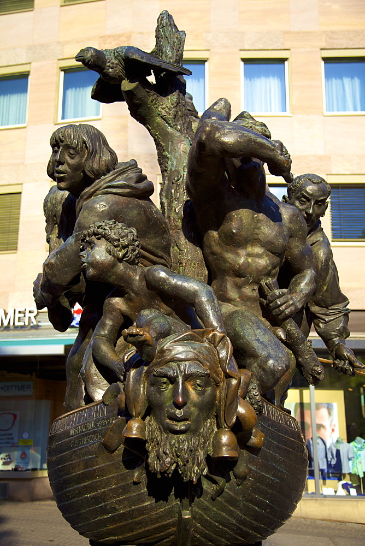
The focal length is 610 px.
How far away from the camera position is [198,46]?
44.6 feet

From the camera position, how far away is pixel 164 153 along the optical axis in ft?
11.9

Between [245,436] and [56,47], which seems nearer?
[245,436]

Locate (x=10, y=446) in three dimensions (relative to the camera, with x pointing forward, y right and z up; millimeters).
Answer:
(13070, -3698, -3745)

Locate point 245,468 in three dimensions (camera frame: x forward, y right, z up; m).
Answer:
(2.10, 0.22, -0.68)

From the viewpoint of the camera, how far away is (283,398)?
324 cm

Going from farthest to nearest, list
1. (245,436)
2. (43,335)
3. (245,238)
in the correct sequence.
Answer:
(43,335), (245,238), (245,436)

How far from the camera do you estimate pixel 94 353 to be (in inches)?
107

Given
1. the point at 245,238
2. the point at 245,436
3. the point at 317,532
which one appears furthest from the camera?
the point at 317,532

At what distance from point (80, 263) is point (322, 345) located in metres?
9.00

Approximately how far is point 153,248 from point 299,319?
917mm

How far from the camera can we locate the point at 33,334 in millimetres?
12531

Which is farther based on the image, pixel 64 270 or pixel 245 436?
pixel 64 270

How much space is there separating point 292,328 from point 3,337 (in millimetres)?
10643

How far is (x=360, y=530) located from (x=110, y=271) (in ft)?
26.6

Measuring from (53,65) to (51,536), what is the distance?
10664mm

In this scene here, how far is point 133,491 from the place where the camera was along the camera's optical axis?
2.10 meters

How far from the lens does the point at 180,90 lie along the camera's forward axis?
12.2ft

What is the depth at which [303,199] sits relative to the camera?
3.41m

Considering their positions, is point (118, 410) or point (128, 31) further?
point (128, 31)

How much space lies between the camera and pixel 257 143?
254 centimetres

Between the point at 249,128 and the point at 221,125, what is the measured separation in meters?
0.47

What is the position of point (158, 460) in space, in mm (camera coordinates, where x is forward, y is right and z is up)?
(1894, -76, -585)
